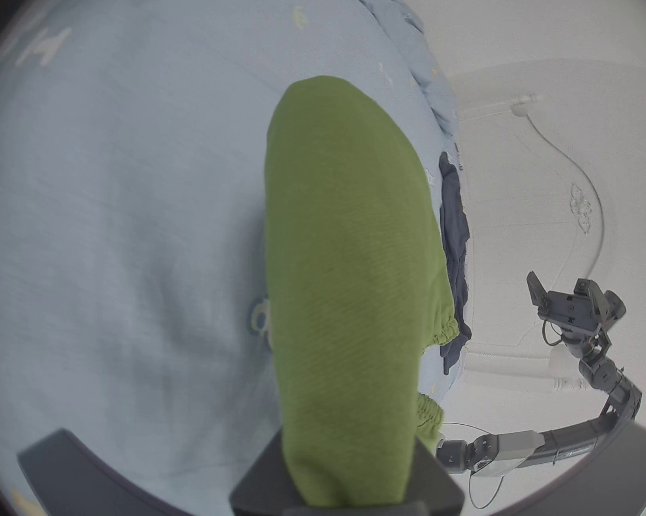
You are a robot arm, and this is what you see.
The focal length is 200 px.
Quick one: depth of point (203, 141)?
approximately 9.0 cm
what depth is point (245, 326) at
approximately 10.5 cm
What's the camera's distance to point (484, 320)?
approximately 64.6 cm
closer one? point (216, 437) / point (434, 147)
point (216, 437)
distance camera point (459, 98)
approximately 96.1 cm
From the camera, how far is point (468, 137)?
approximately 83.6 cm
